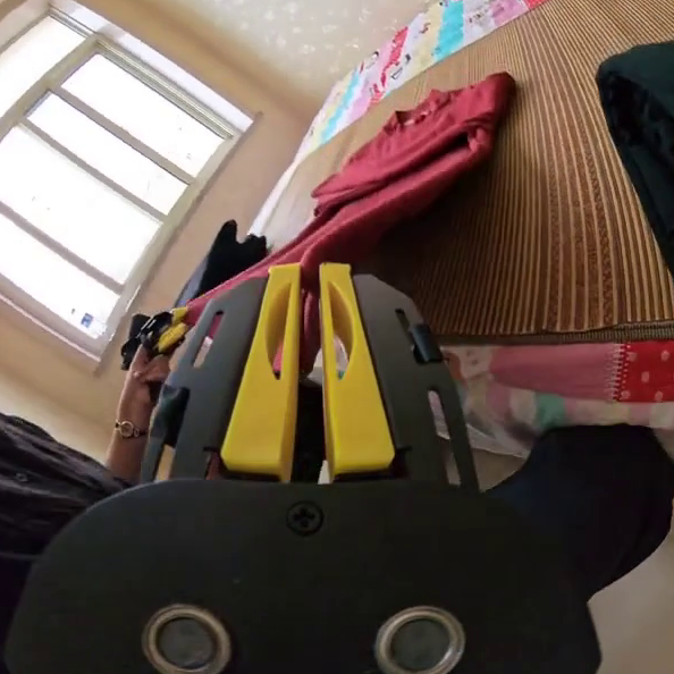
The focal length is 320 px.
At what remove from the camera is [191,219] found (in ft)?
5.558

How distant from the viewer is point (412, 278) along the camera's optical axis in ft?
1.448

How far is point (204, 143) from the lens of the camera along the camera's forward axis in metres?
1.845

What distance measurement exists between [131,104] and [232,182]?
3.248ft

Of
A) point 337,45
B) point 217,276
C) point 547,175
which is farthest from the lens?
point 337,45

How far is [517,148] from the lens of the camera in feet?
1.224

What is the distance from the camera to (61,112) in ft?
4.075

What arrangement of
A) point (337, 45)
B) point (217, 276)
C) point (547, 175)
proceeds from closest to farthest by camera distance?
1. point (547, 175)
2. point (217, 276)
3. point (337, 45)

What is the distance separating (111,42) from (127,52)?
7.18 inches

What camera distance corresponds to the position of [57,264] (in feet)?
4.482

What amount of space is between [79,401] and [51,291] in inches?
25.73

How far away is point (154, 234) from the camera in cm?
164.4

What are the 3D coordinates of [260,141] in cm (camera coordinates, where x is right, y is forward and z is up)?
(-50.7, 184.8, 131.3)

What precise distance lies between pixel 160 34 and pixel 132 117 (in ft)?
2.223

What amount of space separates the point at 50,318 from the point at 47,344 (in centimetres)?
15.8

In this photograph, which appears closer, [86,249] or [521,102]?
[521,102]

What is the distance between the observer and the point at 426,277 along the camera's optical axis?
42.3 centimetres

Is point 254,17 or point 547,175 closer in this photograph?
point 547,175

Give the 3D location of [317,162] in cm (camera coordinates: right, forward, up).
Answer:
(-6.7, 110.1, 66.2)

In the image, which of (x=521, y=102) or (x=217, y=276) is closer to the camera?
(x=521, y=102)

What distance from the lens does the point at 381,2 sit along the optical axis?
102.5cm

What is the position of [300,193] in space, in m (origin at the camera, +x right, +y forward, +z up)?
(-0.127, 1.054, 0.508)

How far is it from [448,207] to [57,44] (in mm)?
3008
